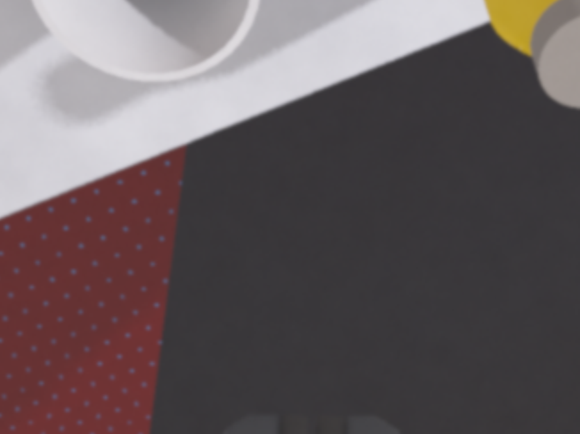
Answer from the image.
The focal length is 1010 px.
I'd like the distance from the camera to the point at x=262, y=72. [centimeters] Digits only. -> 44.6
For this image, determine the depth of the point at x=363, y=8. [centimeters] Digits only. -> 42.6
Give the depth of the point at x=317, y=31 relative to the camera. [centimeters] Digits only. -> 43.3
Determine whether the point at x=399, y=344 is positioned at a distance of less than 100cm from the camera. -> Yep
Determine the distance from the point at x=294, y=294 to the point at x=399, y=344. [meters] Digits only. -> 0.140
